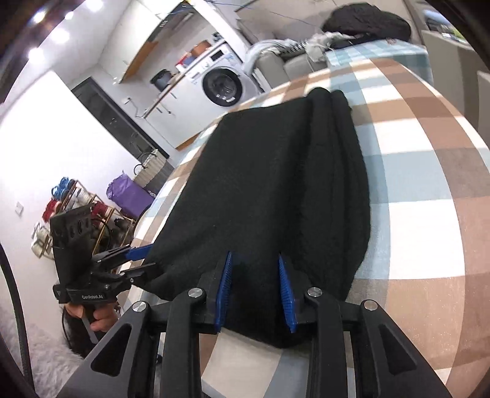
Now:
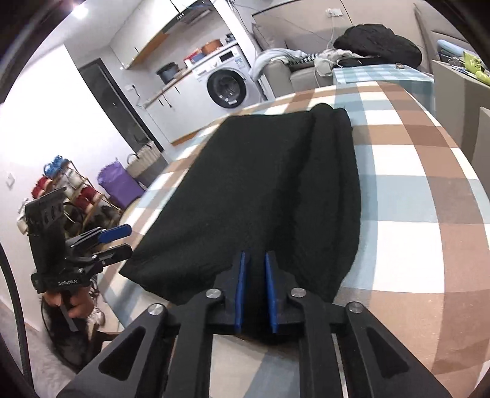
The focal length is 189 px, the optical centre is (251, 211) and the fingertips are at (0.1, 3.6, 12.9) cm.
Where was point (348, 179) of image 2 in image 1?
[353, 162]
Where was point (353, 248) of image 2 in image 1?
[364, 236]
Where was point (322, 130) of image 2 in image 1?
[321, 114]
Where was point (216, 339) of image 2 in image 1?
[231, 342]
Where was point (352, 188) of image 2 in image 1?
[357, 172]
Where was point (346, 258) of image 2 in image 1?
[358, 247]
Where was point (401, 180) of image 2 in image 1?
[408, 157]
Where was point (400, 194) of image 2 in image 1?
[408, 171]
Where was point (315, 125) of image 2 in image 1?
[313, 111]
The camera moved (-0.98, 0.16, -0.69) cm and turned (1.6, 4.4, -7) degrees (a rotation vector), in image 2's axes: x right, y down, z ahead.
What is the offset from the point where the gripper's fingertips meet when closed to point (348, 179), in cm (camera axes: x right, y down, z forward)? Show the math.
In image 1: (353, 162)
Lens distortion: too large to triangulate
Depth: about 17.1 cm
Right of the camera: about 9.8 cm
Down from the camera: about -3.3 cm
Offset = (right, down, depth) - fingertips = (9.8, -3.3, 17.1) - (0.1, 3.6, 12.9) = (9.7, -6.9, 4.2) cm
Between the fingers? no
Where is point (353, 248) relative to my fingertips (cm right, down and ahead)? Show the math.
In image 1: (364, 236)
Lens distortion: too large to triangulate
Depth: about 13.4 cm
Right of the camera: about 8.2 cm
Down from the camera: about 2.9 cm
Offset = (right, down, depth) - fingertips = (8.2, 2.9, 13.4) - (0.1, 3.6, 12.9) = (8.1, -0.7, 0.5) cm
Between the fingers? no
